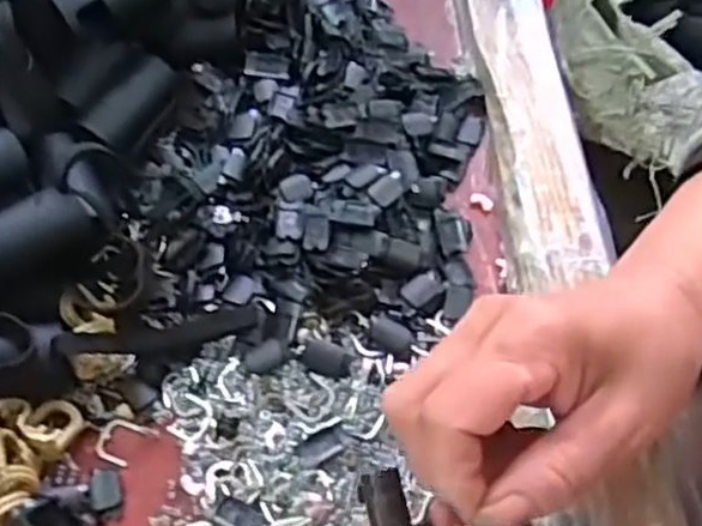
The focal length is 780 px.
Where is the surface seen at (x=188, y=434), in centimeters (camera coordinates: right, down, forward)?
(-7.2, 7.6, 34.0)

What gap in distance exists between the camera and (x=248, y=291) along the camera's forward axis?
0.365 m

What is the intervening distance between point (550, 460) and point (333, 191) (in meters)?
0.192

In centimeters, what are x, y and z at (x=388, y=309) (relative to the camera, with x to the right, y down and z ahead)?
(1.7, 2.2, 36.7)

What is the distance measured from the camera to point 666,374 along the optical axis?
24.5 cm

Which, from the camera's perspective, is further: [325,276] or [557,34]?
[557,34]

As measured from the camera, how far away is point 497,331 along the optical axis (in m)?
0.235

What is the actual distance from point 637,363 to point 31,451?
242 mm

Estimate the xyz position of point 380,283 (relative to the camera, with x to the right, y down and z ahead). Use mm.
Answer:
(14, 10, 373)

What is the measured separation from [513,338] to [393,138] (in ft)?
0.621

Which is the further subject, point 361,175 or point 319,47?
point 319,47

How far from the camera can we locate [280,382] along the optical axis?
34.3 centimetres

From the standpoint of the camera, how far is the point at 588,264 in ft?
1.215

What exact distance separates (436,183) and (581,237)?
76 mm

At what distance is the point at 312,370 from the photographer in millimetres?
347

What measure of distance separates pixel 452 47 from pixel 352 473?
264 millimetres

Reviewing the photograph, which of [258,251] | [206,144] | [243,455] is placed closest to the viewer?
[243,455]

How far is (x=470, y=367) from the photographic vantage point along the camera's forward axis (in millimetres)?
234

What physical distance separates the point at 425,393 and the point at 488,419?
23mm

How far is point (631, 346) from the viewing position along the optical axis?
9.52 inches

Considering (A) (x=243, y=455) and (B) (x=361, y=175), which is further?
(B) (x=361, y=175)

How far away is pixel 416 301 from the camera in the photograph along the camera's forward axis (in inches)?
14.56

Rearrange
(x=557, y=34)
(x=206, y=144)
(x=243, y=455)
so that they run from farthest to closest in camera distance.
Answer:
(x=557, y=34) → (x=206, y=144) → (x=243, y=455)
